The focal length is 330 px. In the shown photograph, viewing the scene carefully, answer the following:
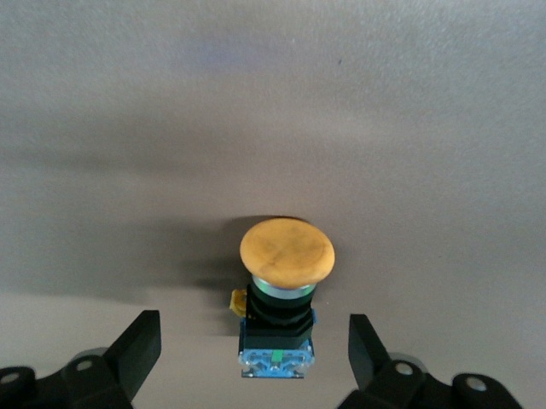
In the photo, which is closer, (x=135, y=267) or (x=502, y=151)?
(x=502, y=151)

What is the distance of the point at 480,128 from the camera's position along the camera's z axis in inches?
5.19

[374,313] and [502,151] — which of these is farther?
[374,313]

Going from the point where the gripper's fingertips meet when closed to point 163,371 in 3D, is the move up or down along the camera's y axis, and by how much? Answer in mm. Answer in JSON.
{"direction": "down", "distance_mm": 38}

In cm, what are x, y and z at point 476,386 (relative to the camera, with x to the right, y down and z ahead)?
(5.8, 5.1, 9.4)

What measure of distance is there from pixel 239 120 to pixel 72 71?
6.0cm

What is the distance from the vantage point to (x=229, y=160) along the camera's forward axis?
13.4cm

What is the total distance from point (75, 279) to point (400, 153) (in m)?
0.163

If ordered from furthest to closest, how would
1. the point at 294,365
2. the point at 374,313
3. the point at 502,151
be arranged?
1. the point at 374,313
2. the point at 294,365
3. the point at 502,151

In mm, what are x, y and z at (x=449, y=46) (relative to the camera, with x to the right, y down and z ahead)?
(62, -57, 116)

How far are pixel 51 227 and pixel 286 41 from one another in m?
0.127

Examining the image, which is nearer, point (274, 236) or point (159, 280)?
point (274, 236)

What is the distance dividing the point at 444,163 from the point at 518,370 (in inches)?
6.84

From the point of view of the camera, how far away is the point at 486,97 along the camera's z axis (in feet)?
0.413

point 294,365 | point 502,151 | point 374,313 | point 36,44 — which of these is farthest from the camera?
point 374,313

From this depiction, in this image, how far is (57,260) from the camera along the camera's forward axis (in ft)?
0.511

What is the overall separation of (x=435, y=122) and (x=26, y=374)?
0.165m

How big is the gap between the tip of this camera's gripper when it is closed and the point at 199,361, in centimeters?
5.8

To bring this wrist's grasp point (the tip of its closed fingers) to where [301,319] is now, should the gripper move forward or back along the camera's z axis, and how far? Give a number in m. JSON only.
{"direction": "back", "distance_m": 0.020}

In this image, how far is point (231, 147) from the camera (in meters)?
0.132

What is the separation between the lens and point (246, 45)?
113mm

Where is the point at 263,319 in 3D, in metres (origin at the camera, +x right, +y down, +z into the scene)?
(-0.005, 0.049, 0.144)

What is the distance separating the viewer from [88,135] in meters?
0.126

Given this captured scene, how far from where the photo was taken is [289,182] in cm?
14.1

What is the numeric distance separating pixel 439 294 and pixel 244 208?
118 mm

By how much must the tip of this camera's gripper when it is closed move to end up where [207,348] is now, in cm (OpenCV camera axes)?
(-2.9, 2.0, 2.8)

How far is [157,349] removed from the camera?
0.488 ft
